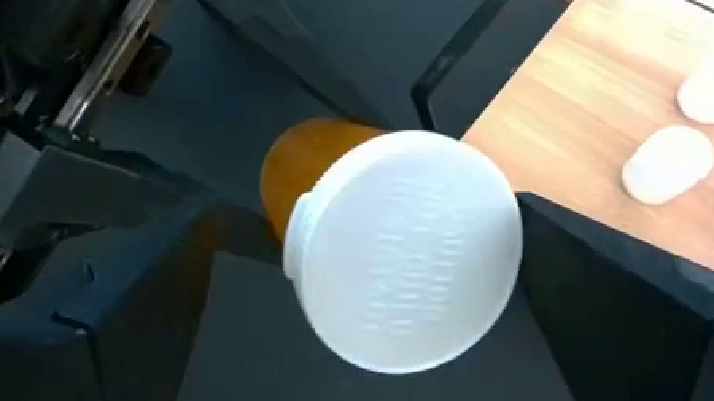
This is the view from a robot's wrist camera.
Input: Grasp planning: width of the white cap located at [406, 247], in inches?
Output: Maybe 1.7 in.
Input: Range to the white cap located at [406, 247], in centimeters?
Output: Roughly 9.0 cm from the viewpoint.
